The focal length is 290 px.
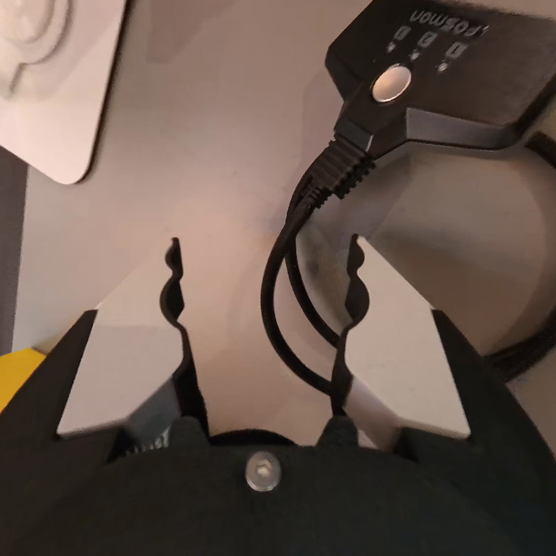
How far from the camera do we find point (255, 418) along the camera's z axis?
0.749ft

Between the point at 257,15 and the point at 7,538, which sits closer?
the point at 7,538

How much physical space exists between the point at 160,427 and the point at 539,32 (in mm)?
159

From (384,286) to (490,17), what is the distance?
99 millimetres

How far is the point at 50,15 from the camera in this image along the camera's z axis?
0.189 m

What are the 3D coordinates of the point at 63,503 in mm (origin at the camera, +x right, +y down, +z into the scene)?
(-34, 35, 46)

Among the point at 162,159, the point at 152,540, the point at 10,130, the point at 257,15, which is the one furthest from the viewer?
the point at 10,130

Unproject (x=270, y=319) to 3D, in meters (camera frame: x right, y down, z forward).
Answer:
(-0.004, 0.022, 0.159)

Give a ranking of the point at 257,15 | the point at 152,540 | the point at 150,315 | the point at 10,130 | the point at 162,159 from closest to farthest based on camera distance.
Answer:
the point at 152,540 < the point at 150,315 < the point at 257,15 < the point at 162,159 < the point at 10,130

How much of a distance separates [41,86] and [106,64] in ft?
0.221

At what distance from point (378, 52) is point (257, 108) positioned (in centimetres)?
7.5

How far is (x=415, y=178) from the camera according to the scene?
0.158m

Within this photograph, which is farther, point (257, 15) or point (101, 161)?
point (101, 161)

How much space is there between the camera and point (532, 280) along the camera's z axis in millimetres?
154

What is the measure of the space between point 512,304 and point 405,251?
59 millimetres

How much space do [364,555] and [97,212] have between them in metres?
0.261

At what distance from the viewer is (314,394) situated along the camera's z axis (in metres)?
0.208

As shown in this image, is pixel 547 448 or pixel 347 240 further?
pixel 347 240

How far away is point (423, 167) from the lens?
15.6 centimetres

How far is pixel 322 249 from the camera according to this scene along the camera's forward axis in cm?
18.2

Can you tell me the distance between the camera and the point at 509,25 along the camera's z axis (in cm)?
9.7

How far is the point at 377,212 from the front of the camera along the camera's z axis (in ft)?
0.551

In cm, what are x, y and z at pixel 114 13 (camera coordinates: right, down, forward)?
(-10.7, -17.3, 18.0)
